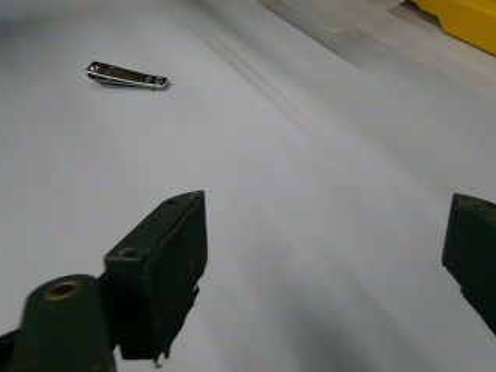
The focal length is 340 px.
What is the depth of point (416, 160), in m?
0.172
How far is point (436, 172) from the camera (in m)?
0.166
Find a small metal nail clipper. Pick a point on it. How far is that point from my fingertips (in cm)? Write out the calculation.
Where the fingertips would meet: pixel (318, 211), depth ≈ 11.2 cm
Small metal nail clipper: pixel (126, 75), depth ≈ 23.1 cm
Forward = object depth − fingertip depth = 23.1 − 11.2 = 11.9 cm
Right of the fingertips ≈ -12.3 cm
Down from the fingertips ≈ -8.5 cm
Distance = √(forward² + right² + down²) = √(11.9² + (-12.3)² + (-8.5)²) = 19.1 cm
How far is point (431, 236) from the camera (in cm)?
14.8
